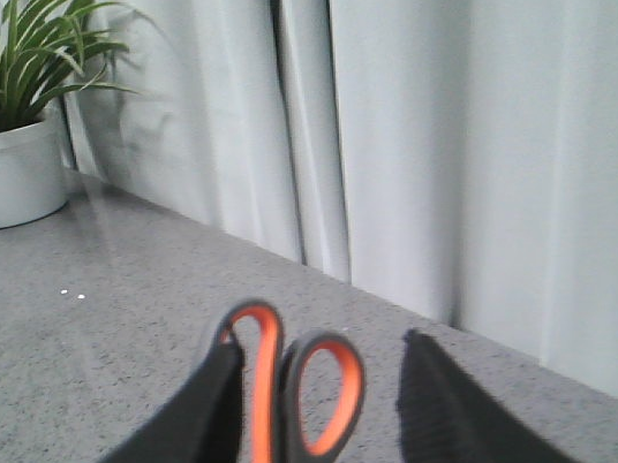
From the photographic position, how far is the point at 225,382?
3.69 inches

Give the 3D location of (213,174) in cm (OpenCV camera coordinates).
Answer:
(-11.4, -6.9, 68.0)

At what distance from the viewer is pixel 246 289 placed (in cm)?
56.2

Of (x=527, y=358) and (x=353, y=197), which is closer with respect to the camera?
(x=527, y=358)

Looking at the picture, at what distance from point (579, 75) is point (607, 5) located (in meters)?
0.038

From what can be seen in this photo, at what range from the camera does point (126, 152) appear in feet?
2.656

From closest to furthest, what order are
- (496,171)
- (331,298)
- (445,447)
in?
(445,447) → (496,171) → (331,298)

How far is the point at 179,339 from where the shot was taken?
493 millimetres

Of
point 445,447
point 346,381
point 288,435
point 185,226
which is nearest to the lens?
point 445,447

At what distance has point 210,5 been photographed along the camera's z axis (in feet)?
1.865

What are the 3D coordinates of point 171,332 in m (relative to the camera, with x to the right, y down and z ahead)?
(-0.122, 0.089, 0.506)

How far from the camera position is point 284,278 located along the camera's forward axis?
0.574 m

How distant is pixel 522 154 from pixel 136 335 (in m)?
0.354

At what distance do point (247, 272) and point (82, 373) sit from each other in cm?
19.0

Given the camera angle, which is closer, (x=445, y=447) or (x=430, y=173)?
(x=445, y=447)

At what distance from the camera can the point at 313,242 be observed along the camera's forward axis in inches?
23.14

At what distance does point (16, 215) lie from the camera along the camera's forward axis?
765 mm

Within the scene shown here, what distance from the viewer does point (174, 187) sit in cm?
75.0

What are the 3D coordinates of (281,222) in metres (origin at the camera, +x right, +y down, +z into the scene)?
(-0.029, -0.009, 0.602)

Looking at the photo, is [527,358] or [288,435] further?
[527,358]

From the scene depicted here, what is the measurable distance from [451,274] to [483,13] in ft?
0.694

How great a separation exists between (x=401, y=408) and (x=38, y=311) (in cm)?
53.2

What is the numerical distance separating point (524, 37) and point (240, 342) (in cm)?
32.2
